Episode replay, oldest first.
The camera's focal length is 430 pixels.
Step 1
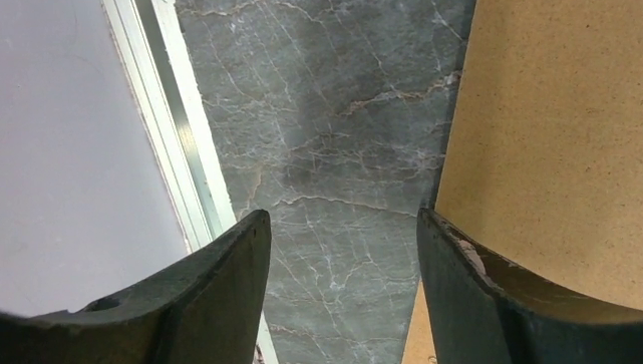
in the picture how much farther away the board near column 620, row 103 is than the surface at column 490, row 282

by 2.1 centimeters

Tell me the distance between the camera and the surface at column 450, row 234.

The camera is 11.4 centimeters from the surface at column 450, row 234.

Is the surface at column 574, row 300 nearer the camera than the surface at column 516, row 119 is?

yes

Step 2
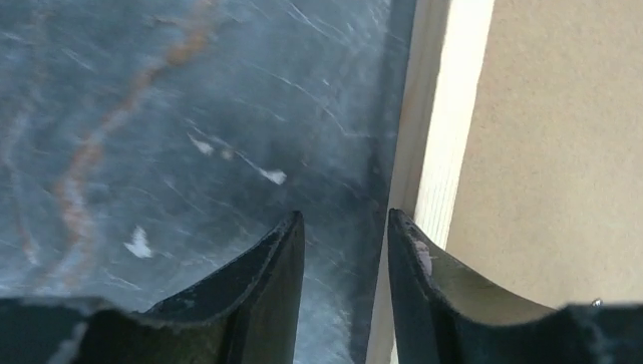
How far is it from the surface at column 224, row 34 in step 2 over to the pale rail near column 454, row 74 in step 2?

Best guess: 7.1 centimeters.

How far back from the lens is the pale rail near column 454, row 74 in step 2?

The depth is 13.3 centimeters.

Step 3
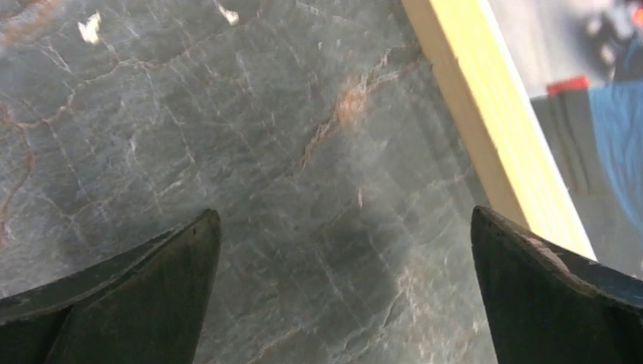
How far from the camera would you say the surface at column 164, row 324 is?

It's roughly 10.7 centimeters from the lens.

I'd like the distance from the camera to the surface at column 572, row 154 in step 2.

The depth is 16.9 centimeters.

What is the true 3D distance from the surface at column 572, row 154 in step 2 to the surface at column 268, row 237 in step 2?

approx 13.0 centimeters

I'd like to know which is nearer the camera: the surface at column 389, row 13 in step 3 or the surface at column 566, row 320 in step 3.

the surface at column 566, row 320 in step 3

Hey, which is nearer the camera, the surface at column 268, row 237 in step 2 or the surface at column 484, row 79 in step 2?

The surface at column 268, row 237 in step 2 sits closer.

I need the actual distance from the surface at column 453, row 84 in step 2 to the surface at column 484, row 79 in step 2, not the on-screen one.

2.1 centimeters or so.

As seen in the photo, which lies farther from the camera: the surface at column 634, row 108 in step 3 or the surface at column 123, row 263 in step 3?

The surface at column 634, row 108 in step 3 is more distant.

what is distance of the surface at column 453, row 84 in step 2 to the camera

Estimated at 13.4 centimeters.

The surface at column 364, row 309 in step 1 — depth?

18.4 centimeters or so.

